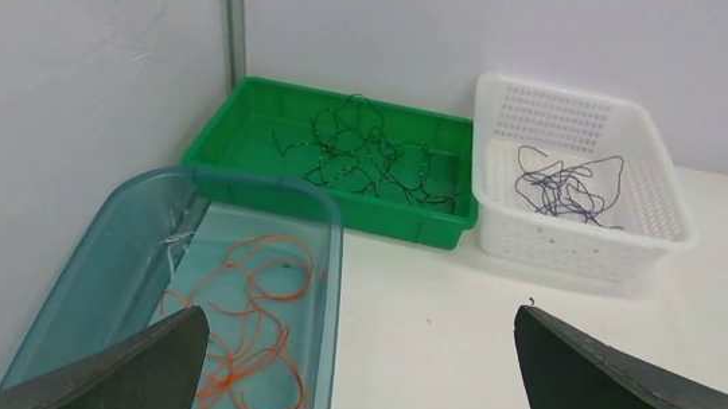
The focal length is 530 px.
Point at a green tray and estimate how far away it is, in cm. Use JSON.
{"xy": [259, 135], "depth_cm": 81.2}
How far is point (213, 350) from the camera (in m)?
0.542
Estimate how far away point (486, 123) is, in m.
0.748
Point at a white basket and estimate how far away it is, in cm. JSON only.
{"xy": [579, 125], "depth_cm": 83.2}
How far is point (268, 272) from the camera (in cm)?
62.3
